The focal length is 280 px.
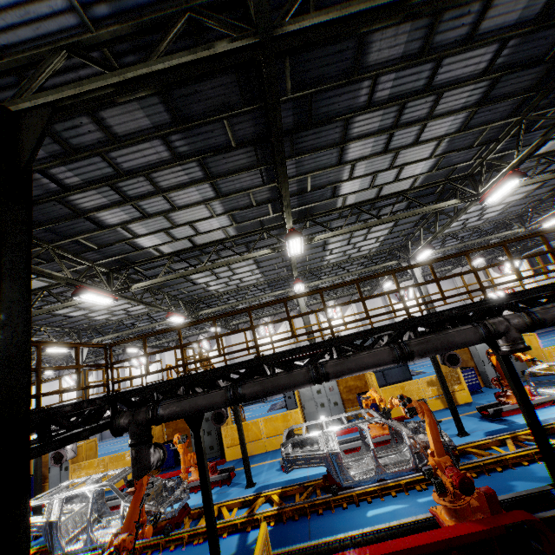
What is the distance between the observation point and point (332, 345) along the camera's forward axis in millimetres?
7094

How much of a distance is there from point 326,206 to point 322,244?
4.12 meters

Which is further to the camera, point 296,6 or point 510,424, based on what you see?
point 510,424

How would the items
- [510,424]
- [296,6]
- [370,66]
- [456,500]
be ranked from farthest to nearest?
1. [510,424]
2. [370,66]
3. [456,500]
4. [296,6]

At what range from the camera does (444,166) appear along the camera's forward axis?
1025cm

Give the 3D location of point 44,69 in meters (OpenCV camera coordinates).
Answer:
(-3.37, -3.01, 4.02)

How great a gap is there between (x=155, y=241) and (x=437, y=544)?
35.6 feet

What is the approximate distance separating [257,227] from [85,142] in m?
6.36

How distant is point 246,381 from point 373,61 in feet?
24.5

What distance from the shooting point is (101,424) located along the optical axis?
259 inches

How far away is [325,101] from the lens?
6.27 meters

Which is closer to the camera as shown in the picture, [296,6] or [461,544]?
[296,6]

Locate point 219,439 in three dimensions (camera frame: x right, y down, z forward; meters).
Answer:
(-2.91, 8.17, 14.02)

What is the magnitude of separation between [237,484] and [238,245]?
30.7 ft

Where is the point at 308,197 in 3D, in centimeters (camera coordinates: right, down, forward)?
(111, -288, 998)

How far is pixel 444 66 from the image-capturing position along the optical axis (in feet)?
20.1

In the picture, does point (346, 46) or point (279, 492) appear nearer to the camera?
point (346, 46)

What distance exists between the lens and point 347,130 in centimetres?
729

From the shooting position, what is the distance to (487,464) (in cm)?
734

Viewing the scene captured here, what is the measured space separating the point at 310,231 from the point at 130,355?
30751mm

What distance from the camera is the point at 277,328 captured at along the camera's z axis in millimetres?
32844

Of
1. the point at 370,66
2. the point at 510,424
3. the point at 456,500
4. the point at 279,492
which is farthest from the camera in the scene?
the point at 510,424

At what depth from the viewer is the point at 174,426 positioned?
52.3ft
